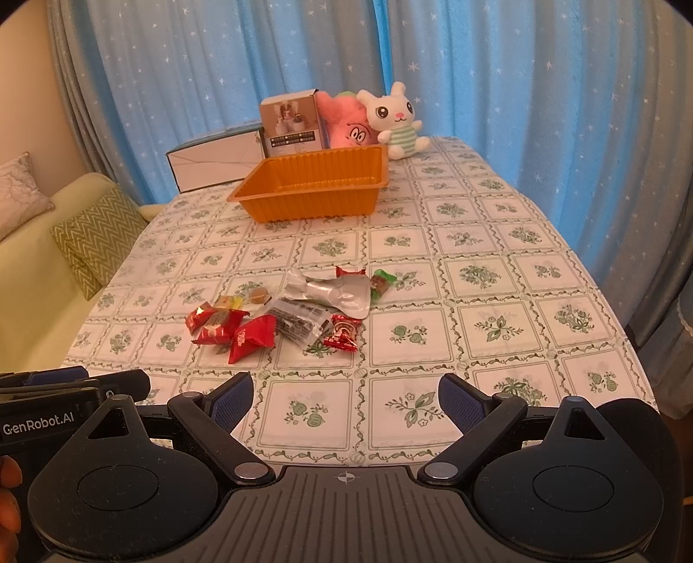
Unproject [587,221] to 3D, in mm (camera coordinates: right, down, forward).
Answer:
(896, -289, 936)

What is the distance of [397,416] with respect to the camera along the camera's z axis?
0.277m

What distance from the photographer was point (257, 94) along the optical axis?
941mm

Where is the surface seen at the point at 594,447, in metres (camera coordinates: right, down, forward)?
(0.058, 0.034, 0.053)

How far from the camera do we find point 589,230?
3.124 feet

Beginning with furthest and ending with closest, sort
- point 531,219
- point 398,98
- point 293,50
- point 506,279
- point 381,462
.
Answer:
point 293,50
point 398,98
point 531,219
point 506,279
point 381,462

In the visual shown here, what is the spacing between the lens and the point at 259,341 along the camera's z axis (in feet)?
1.072

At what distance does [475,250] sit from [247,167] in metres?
0.590

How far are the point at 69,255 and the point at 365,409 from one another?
1.428 metres

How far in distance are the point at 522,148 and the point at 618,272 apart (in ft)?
2.107

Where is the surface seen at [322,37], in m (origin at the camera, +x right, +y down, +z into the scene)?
(-0.072, -0.784, 0.735)

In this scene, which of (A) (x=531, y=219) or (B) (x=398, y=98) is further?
(B) (x=398, y=98)

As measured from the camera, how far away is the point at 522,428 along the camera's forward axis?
0.254ft

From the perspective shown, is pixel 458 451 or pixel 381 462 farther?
pixel 381 462

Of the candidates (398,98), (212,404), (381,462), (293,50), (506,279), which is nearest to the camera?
(212,404)

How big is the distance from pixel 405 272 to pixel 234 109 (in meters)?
0.964

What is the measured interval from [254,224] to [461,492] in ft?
1.936

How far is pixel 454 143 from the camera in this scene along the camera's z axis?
30.62 inches

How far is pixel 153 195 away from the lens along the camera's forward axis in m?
1.356

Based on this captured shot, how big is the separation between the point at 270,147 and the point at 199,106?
1.878 feet

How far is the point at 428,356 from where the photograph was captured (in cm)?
32.0

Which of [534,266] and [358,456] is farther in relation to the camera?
[534,266]

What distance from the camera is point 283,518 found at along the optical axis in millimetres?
44
